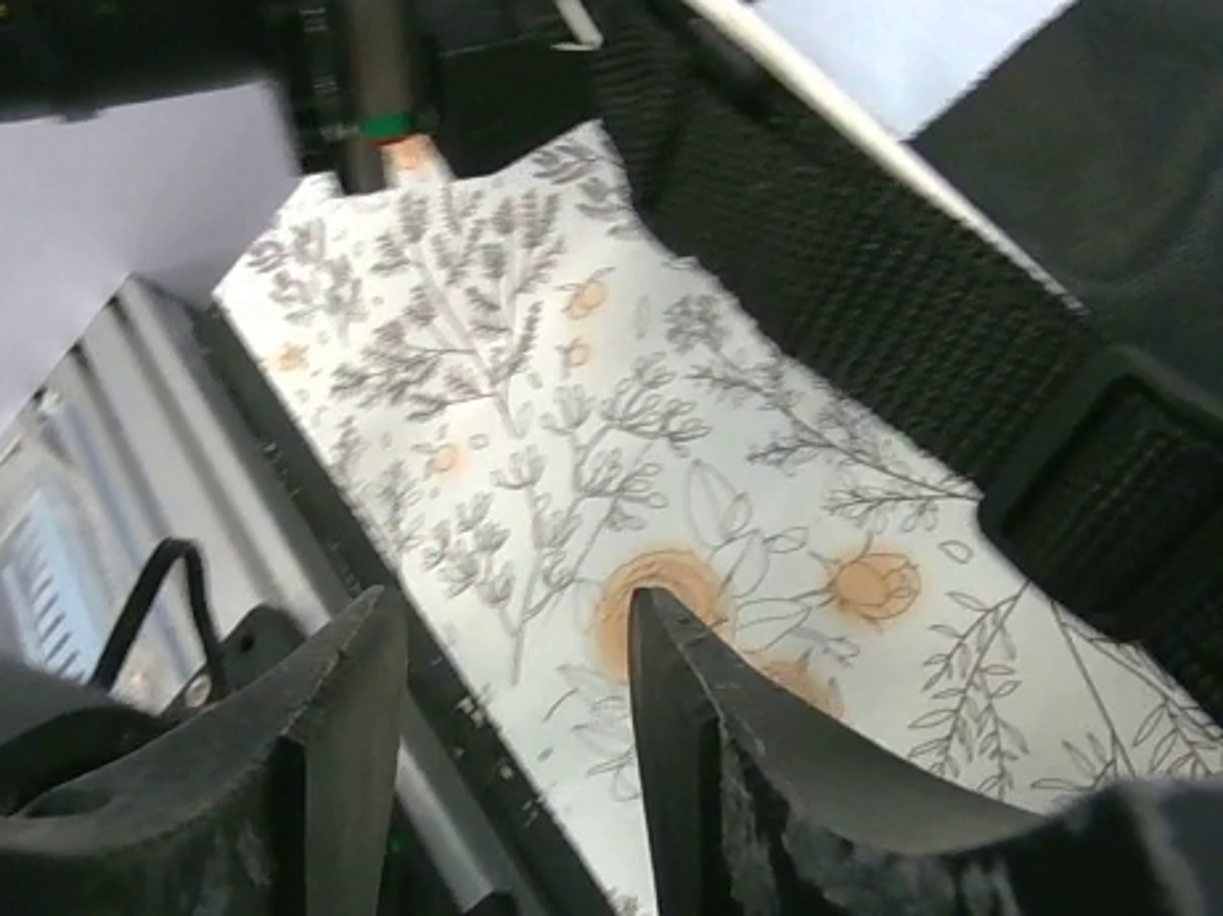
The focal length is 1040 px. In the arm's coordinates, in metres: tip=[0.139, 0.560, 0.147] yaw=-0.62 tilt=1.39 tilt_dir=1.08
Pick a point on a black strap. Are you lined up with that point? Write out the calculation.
Black strap: at (1155, 514)
Going straight down, the gripper lands at: (818, 766)
Gap right in the picture ≈ 0.082 m
Gap up in the picture ≈ -0.014 m (measured parallel to the ground, though from here the point appears above the landing spot)
Picture right, in the arm's axes = (cos(yaw), sin(yaw)) = (cos(-0.62), sin(-0.62)) = (0.814, -0.581)
Picture up, in the arm's axes = (-sin(yaw), cos(yaw)) = (0.581, 0.814)
Move = gap right × picture right + gap up × picture up = 0.082 × (0.814, -0.581) + (-0.014) × (0.581, 0.814) = (0.059, -0.059) m
Target = tip + move = (0.139, 0.560) + (0.059, -0.059) = (0.198, 0.501) m
Distance to move = √(0.059² + (-0.059)²) = 0.083 m
Lined up (within 0.02 m)? 0.083 ≥ 0.02, so no
